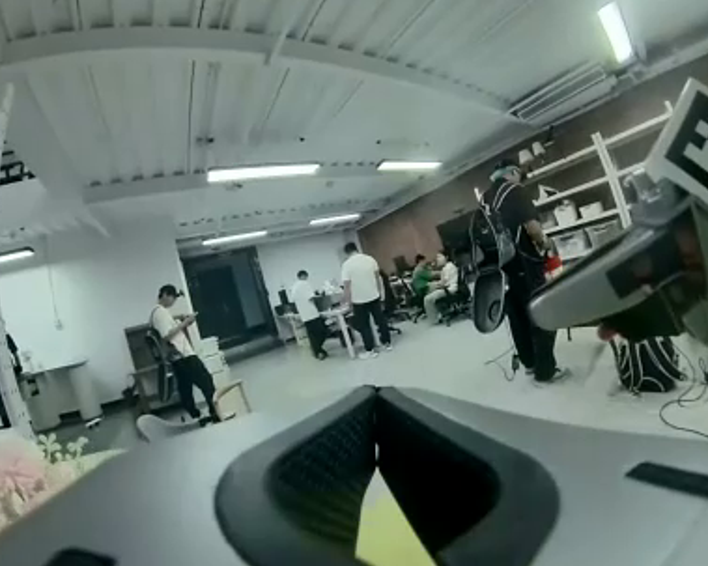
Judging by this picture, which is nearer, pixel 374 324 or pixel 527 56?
pixel 527 56

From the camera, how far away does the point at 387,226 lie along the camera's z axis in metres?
5.841

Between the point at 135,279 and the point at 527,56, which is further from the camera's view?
the point at 135,279

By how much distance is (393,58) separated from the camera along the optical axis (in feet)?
6.545

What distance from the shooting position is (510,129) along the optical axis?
3881 mm

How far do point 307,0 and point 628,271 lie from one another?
214.2cm

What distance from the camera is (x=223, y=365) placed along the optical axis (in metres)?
4.403

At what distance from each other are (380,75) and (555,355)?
2.860 meters

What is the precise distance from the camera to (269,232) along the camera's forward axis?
15.952ft

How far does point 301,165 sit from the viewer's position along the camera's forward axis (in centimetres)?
283.5

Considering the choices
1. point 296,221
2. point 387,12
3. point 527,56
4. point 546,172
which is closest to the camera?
point 387,12

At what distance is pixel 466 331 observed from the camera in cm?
378.3

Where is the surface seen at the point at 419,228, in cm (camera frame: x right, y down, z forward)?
(131.1, -107.8, 547.9)

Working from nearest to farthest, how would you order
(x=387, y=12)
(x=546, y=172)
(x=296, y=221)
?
1. (x=387, y=12)
2. (x=546, y=172)
3. (x=296, y=221)

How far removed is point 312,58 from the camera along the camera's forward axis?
1.615 m

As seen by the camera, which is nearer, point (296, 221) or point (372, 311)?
point (372, 311)

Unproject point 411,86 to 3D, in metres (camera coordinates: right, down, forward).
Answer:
(0.523, -1.786, 2.182)

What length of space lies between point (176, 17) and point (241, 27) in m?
0.421

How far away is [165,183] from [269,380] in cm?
298.4

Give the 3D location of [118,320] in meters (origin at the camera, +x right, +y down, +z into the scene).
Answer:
(-3.295, 0.597, 3.357)

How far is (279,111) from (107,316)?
358.2 centimetres

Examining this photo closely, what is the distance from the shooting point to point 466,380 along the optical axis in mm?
2447

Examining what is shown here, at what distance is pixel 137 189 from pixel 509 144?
17.440 feet
